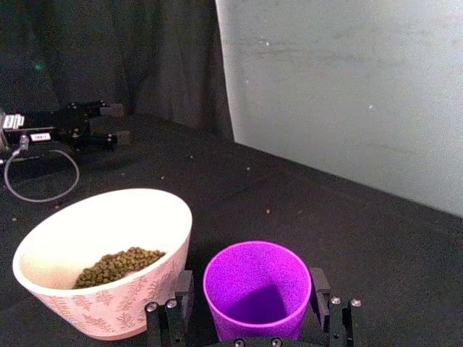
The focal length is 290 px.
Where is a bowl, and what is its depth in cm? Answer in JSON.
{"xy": [108, 223], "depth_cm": 28.4}
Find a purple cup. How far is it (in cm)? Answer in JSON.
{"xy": [256, 283], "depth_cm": 16.9}
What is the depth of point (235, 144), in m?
0.59
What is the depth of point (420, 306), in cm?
24.9
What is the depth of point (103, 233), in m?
0.28
